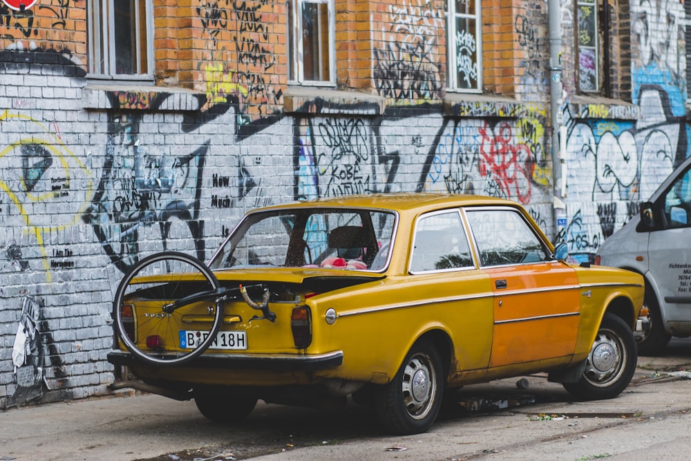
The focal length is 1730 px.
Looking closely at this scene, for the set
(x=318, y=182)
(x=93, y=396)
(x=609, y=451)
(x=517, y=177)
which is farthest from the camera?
(x=517, y=177)

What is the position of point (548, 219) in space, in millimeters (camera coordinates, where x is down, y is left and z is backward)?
(-137, -2509, -21444)

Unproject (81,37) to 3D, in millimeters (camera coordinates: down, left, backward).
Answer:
(-1634, 2234, -14692)

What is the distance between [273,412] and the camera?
43.4ft

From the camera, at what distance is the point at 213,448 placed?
1106 centimetres

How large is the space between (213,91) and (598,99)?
323 inches

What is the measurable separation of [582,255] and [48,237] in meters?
9.58

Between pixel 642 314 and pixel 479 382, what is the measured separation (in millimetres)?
5429

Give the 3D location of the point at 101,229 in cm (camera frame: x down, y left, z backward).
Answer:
(-1, 208, -1479)

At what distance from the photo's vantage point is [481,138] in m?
20.2

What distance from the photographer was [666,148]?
23.9m

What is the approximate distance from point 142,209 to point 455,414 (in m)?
3.89

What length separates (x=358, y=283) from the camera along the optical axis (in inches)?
432

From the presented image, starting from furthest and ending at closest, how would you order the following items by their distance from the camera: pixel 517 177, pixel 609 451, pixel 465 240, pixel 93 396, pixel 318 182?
1. pixel 517 177
2. pixel 318 182
3. pixel 93 396
4. pixel 465 240
5. pixel 609 451

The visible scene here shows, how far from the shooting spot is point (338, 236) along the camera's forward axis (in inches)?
468

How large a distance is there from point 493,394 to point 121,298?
3943 mm

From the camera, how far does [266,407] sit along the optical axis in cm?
1364

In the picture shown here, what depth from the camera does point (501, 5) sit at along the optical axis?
21.1m

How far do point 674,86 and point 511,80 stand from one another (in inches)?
158

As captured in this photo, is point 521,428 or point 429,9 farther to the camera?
point 429,9

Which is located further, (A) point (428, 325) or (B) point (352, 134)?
(B) point (352, 134)

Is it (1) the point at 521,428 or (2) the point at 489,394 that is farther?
(2) the point at 489,394

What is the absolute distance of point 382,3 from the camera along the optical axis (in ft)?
61.1
